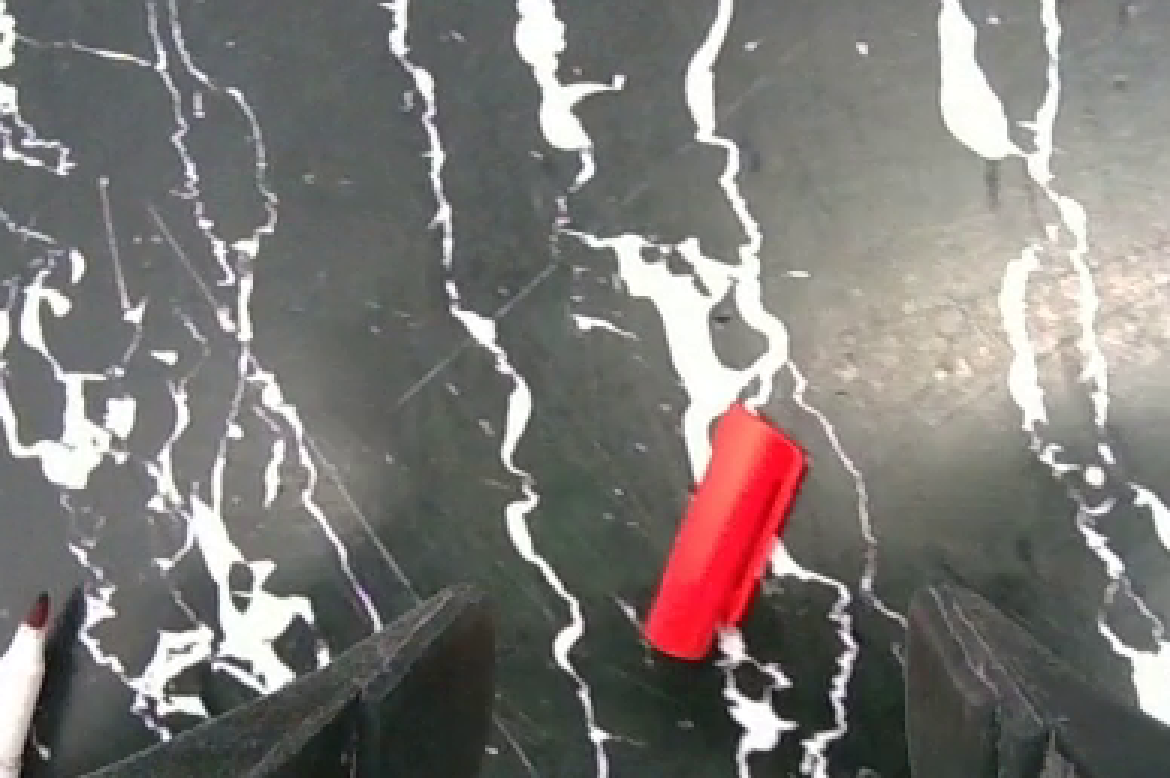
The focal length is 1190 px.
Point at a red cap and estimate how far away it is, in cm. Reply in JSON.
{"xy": [755, 465], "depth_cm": 19.0}
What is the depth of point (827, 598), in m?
0.197
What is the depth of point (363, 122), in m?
0.213
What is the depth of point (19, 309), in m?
0.232
